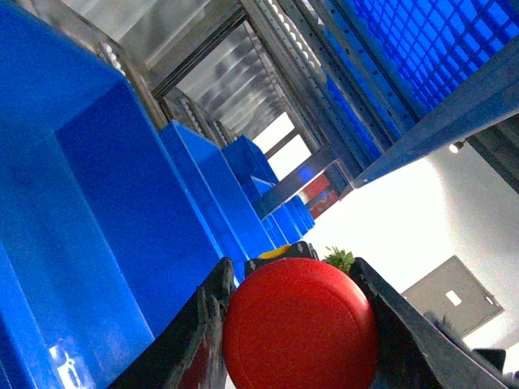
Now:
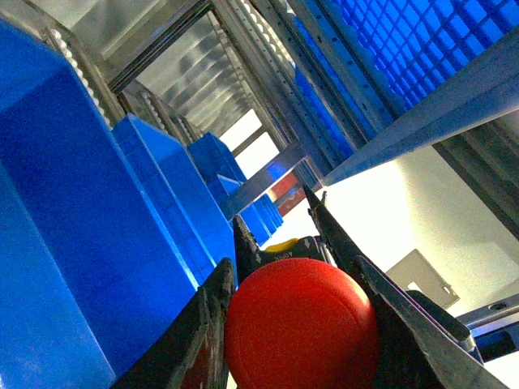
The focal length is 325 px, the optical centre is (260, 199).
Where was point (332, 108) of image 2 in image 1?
[361, 113]
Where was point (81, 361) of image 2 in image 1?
[132, 336]
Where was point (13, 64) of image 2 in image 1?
[81, 81]
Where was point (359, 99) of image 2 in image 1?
[384, 105]
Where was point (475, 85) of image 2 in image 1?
[471, 100]
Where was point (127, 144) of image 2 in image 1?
[171, 148]
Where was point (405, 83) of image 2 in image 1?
[428, 90]
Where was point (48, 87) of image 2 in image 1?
[107, 98]
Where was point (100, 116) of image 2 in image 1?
[150, 123]
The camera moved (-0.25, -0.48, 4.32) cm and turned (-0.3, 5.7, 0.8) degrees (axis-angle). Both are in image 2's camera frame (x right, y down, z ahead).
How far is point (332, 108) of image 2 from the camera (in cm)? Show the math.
Same point in image 1: (361, 113)
Lens distortion: small
Corrected for the turn = (361, 113) rotated by (0.3, -5.7, -0.8) degrees = (325, 112)
Disparity in x = 325 − 332 = -7 px, too small to triangulate
Estimated depth ≈ 58.0 cm
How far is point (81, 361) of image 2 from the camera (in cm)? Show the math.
Same point in image 1: (132, 336)
Lens distortion: small
Corrected for the turn = (132, 336) rotated by (0.3, -5.7, -0.8) degrees = (95, 342)
Disparity in y = 342 − 361 = -19 px
Pixels from centre = 342 − 199 = 143 px
Depth = (focal length × move down − pixels from centre × move ahead) / disparity = (325 × (-0.48) − 143 × 4.32) / (-19) = (-156 − 617.76) / (-19) = -773.76 / (-19) = 40.7 cm
